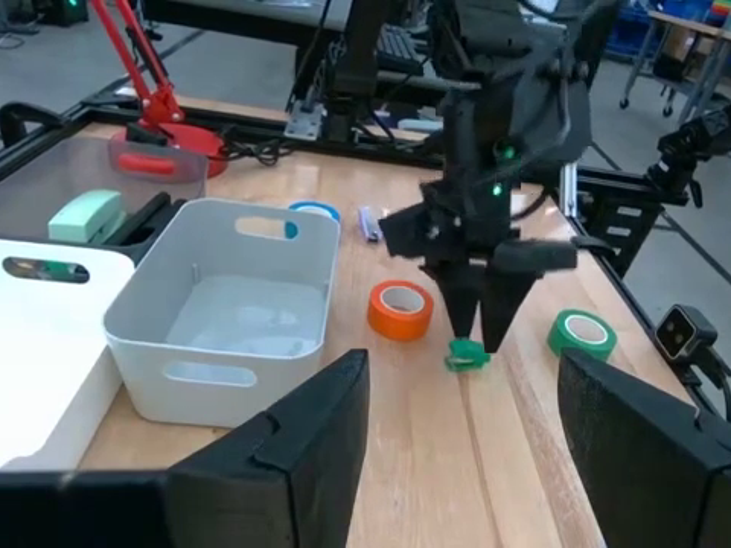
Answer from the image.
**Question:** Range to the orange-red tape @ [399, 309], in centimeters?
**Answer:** Approximately 47.7 centimeters.

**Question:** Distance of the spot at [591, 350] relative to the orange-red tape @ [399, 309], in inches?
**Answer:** ~7.3 inches

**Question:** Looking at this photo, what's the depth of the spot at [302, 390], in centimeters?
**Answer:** The spot at [302, 390] sits about 8.4 centimeters away.

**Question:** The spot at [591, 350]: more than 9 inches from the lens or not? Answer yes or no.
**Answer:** Yes

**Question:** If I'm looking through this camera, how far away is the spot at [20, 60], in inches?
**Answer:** Maybe 139.2 inches.

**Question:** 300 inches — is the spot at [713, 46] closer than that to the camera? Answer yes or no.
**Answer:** Yes

